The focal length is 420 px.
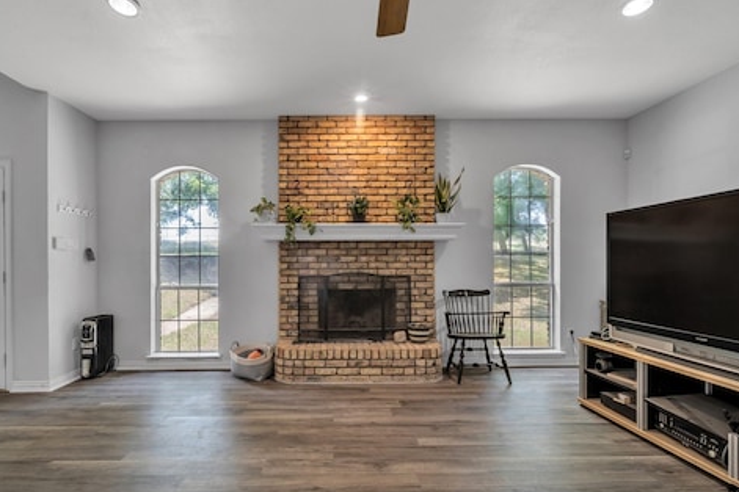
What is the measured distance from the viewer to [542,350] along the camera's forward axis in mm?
4476

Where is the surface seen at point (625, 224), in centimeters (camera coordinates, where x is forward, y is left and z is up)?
(310, -178, 14)

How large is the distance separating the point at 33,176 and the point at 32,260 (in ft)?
2.40

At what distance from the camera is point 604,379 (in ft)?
10.4

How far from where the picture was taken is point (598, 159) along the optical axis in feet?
14.9

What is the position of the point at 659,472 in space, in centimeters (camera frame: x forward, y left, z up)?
(231, -151, -120)

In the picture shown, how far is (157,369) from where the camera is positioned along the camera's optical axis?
4.05 m

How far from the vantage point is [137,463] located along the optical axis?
218cm

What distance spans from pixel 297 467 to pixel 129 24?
272cm

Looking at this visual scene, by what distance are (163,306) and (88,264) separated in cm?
83

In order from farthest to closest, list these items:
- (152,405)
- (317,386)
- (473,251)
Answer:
1. (473,251)
2. (317,386)
3. (152,405)

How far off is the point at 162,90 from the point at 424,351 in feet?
10.6

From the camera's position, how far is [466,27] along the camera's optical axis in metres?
2.63

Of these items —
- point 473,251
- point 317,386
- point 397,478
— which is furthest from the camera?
point 473,251

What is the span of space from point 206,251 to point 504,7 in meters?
3.42

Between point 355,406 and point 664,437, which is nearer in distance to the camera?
point 664,437

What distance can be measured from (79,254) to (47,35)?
6.86ft

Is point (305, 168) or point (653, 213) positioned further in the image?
point (305, 168)

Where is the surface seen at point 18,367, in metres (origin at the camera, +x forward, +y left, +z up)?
(3.32, 3.03, -1.05)

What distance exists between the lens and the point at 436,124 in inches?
175

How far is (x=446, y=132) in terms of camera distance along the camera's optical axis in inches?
175

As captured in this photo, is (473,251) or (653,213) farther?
(473,251)

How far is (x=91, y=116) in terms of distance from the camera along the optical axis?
4.00 metres
